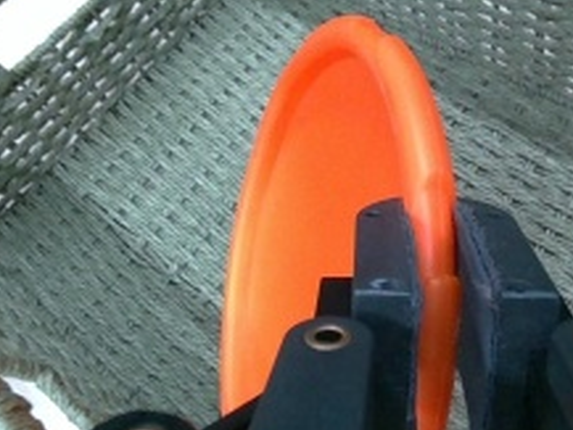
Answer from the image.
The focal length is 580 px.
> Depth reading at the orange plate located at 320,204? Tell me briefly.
Approximately 21.0 cm.
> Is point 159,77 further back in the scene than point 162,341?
Yes.
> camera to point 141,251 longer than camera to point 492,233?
Yes.
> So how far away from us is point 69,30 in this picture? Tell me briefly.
It's about 32.8 cm away.
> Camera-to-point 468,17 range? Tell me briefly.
Maybe 28.5 cm.
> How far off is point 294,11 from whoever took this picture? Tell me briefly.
Close to 36.7 cm.
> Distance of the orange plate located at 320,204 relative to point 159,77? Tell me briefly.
Best guess: 20.8 cm.
